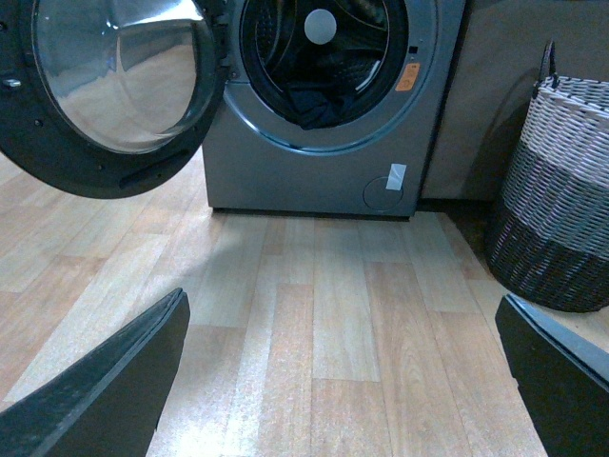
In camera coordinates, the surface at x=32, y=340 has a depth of 29.0 inches.
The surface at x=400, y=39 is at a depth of 33.2 inches.
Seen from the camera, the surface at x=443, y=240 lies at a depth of 42.8 inches.
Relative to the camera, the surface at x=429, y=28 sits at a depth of 32.6 inches.
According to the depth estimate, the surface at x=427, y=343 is 31.1 inches from the camera.
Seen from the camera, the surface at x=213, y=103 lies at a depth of 34.7 inches.
